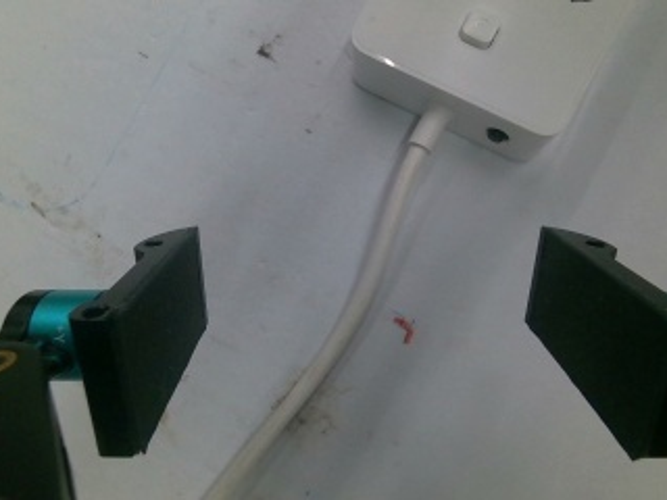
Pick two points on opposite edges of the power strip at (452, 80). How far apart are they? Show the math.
Actual size: about 8.7 cm
Endpoints: (357, 80), (590, 80)
Size in pixels = 590 - 357 = 233 px
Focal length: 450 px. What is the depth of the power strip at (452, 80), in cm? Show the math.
Depth = focal length * actual size / size in pixels = 450 * 8.7 / 233 = 16.8 cm
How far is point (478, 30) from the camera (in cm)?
16.3
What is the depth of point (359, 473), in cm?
17.9
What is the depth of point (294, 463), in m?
0.18
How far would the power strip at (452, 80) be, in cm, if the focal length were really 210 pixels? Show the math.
Depth = focal length * actual size / size in pixels = 210 * 8.7 / 233 = 7.8 cm
